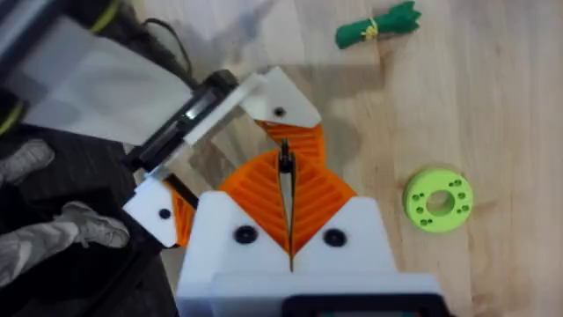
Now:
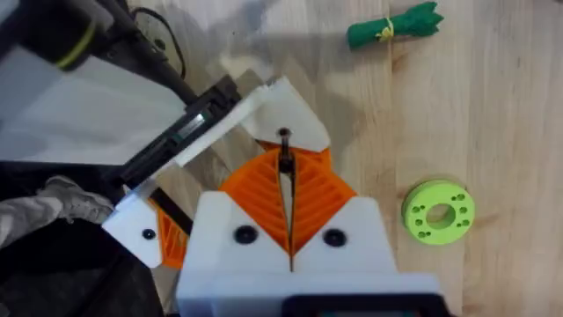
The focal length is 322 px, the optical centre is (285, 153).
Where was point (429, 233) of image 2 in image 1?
[431, 221]
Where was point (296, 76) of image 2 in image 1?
[292, 77]
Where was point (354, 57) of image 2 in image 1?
[344, 56]
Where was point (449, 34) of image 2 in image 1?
[430, 30]
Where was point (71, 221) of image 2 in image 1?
[86, 245]
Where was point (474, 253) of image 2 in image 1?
[478, 239]
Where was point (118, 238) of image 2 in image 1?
[136, 218]
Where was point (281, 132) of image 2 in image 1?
[276, 111]
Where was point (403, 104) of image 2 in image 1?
[394, 97]
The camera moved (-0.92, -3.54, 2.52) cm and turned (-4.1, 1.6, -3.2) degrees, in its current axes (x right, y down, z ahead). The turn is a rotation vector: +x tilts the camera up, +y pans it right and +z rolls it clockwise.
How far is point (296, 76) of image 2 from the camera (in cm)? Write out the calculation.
Match in image 1: (292, 77)
Lens distortion: small
Corrected for the turn = (292, 77) rotated by (4.1, -1.6, 3.2) degrees = (288, 53)
Parallax in y = 53 - 76 = -23 px
Pixels from centre = 53 - 153 = -100 px
Depth = (focal length * move down - pixels from centre * move ahead) / parallax = (322 * (-3.54) - (-100) * 2.52) / (-23) = (-1139.88 - (-252)) / (-23) = -887.88 / (-23) = 38.6 cm
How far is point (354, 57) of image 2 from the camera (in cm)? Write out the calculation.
Match in image 1: (344, 56)
Lens distortion: small
Corrected for the turn = (344, 56) rotated by (4.1, -1.6, 3.2) degrees = (342, 34)
Parallax in y = 34 - 57 = -23 px
Pixels from centre = 34 - 153 = -119 px
Depth = (focal length * move down - pixels from centre * move ahead) / parallax = (322 * (-3.54) - (-119) * 2.52) / (-23) = (-1139.88 - (-299.88)) / (-23) = -840 / (-23) = 36.5 cm
